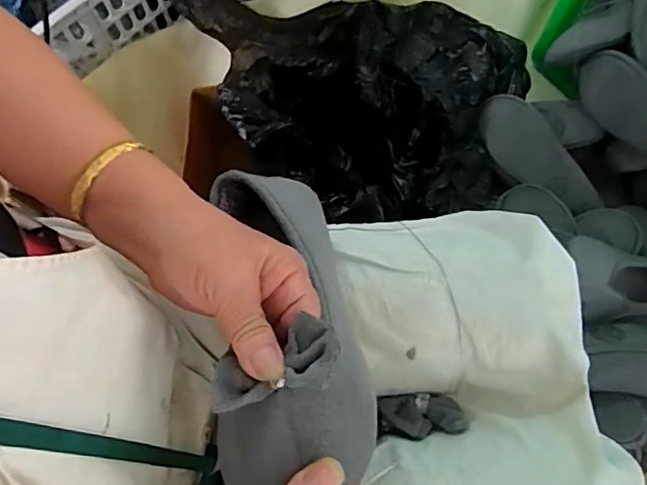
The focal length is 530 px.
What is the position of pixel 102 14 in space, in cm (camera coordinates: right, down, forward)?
(-31.8, -33.0, 78.6)

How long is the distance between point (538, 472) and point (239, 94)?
20.79 inches

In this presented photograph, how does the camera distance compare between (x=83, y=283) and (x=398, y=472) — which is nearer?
(x=83, y=283)

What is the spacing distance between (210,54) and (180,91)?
8.5 centimetres

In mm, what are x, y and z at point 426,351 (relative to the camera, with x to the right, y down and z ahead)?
(80, 84, 404)

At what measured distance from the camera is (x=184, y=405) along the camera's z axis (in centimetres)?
35.7

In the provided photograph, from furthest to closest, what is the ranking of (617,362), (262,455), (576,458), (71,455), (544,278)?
(617,362), (544,278), (576,458), (262,455), (71,455)

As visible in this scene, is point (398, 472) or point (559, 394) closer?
point (398, 472)

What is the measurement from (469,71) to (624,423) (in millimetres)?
504

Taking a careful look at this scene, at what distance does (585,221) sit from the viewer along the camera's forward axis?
0.72 metres

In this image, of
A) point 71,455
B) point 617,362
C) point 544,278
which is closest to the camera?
point 71,455

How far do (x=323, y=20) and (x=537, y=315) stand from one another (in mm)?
597

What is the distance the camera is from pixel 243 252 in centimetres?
29.1

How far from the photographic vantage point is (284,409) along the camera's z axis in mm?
282

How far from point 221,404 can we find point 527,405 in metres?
0.29

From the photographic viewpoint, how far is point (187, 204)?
30.4 centimetres

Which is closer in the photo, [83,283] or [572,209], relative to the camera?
[83,283]

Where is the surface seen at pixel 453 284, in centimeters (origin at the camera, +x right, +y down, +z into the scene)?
(10.0, 3.2, 40.0)

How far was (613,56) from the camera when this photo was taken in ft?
2.35

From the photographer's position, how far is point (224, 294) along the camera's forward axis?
27.9cm

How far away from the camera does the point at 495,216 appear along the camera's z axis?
46.7cm

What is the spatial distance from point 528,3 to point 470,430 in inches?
40.31

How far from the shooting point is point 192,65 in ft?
3.00
